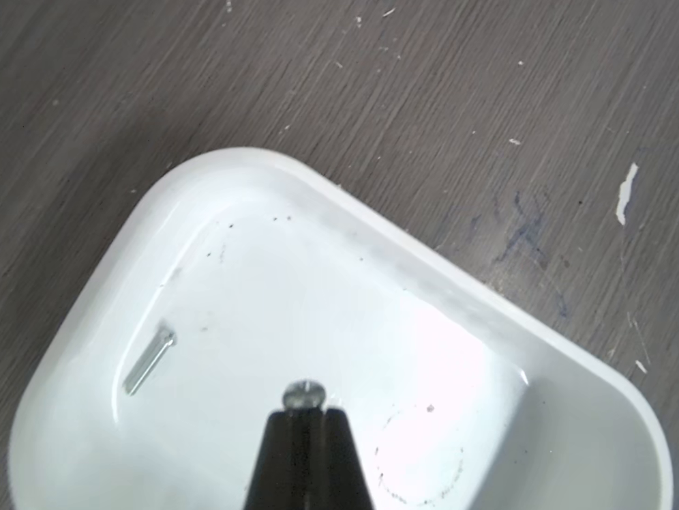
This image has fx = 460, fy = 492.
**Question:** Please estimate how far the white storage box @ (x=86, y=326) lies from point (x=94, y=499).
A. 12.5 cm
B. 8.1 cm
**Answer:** B.

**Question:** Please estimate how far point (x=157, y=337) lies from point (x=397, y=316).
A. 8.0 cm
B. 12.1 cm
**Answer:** B.

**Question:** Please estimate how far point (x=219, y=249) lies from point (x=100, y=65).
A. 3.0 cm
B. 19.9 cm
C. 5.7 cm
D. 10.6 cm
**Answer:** D.

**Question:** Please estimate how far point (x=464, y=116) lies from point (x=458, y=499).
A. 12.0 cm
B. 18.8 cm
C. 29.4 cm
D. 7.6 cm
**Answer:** B.

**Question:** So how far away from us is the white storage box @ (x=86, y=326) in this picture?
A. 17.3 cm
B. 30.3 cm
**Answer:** A.

